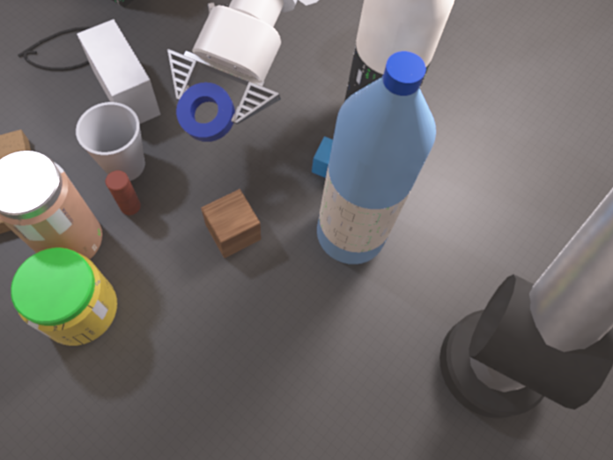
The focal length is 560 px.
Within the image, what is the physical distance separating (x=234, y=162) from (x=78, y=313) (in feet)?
0.932

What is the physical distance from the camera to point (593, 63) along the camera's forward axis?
83.9 cm

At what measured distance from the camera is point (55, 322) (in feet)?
1.800

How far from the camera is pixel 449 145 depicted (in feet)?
2.515

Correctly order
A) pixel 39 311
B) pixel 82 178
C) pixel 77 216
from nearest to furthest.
pixel 39 311, pixel 77 216, pixel 82 178

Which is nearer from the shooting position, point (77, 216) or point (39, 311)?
point (39, 311)

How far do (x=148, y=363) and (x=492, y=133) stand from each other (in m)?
0.544

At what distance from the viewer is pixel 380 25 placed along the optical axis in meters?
0.559

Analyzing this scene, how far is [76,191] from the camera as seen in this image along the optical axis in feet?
1.952

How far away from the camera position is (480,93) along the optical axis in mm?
805

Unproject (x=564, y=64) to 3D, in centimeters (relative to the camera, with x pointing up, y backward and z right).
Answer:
(24.5, -83.6, 38.3)

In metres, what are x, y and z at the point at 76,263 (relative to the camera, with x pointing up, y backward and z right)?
(-0.035, -0.570, -0.239)

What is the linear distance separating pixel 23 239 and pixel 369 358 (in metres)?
0.404

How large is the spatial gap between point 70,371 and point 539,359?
486 mm

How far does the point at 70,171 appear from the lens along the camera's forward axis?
28.26 inches

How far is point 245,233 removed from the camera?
65.1 centimetres
